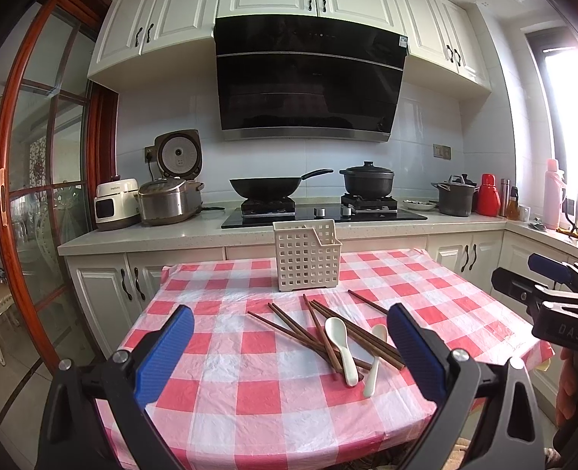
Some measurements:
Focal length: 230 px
In this picture, how far from the camera is the surface at (282, 52)? [mm] No need to be exact. Answer: It's roughly 805 mm from the lens.
the depth at the surface at (253, 80)? [mm] No need to be exact. Answer: Close to 894 mm.
Please tell me whether the surface at (89, 253) or the surface at (342, 68) is farther from the camera. Answer: The farther one is the surface at (342, 68).
I want to know how far the surface at (377, 209) is from the camera. [mm] No need to be exact. Answer: The surface at (377, 209) sits about 965 mm away.
